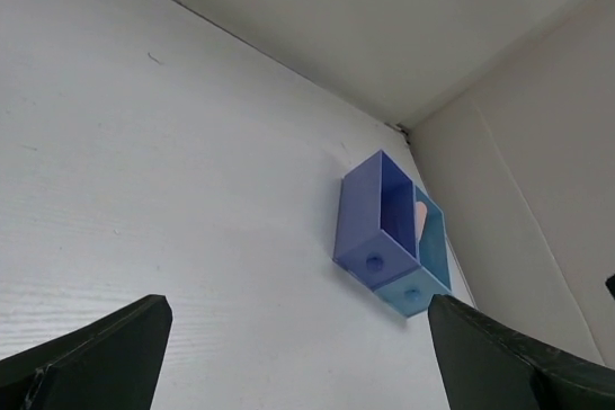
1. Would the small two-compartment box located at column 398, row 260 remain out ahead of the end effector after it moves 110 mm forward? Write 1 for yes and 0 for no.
1
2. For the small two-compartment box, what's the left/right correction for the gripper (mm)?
102 to the right
